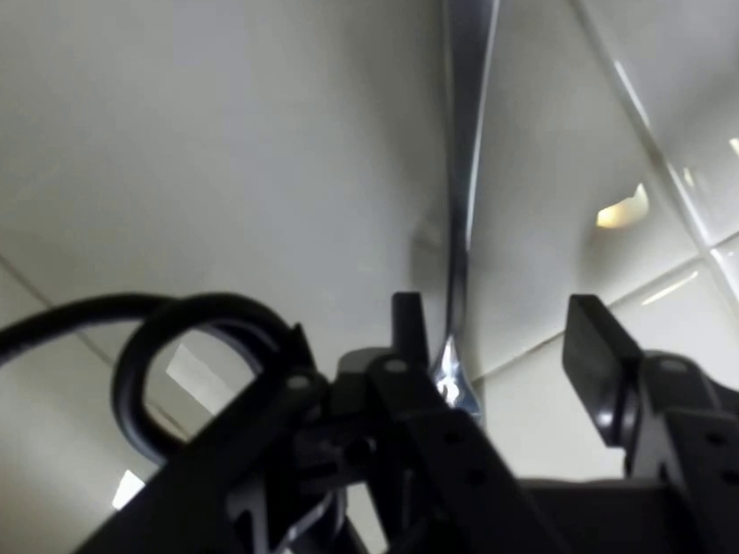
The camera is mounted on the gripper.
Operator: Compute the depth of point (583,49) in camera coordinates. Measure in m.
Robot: 0.151 m
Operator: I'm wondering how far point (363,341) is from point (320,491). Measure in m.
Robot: 0.068 m
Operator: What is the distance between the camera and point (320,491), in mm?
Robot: 120 mm
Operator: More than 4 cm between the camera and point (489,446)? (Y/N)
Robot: Y
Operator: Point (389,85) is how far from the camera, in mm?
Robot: 154 mm
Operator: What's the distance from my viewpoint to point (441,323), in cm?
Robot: 18.2 cm
